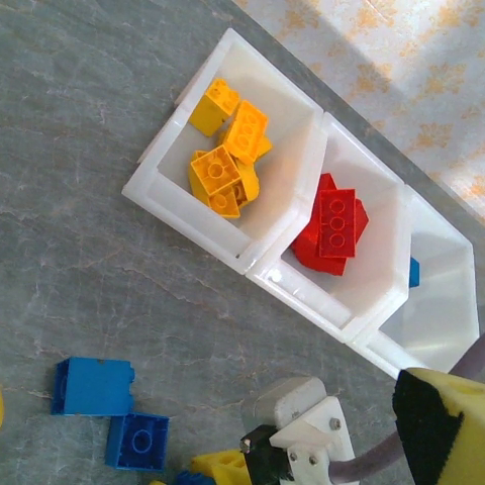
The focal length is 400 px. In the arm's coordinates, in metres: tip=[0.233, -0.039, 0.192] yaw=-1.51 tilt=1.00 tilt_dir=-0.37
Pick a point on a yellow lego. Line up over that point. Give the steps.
Yellow lego: pixel (217, 105)
Spot straight below the gripper: (32, 410)
Gap right in the image ≈ 0.117 m
Gap up in the image ≈ 0.259 m
Image right, in the arm's axes = (cos(yaw), sin(yaw)) = (cos(-1.51), sin(-1.51)) = (0.061, -0.998)
Image up, in the arm's axes = (-sin(yaw), cos(yaw)) = (0.998, 0.061)
Move = gap right × image right + gap up × image up = 0.117 × (0.061, -0.998) + 0.259 × (0.998, 0.061) = (0.266, -0.101) m
Target = tip + move = (0.233, -0.039) + (0.266, -0.101) = (0.499, -0.140) m
Distance to move = √(0.266² + (-0.101)²) = 0.285 m
Lined up already (within 0.02 m)? 0.285 ≥ 0.02, so no
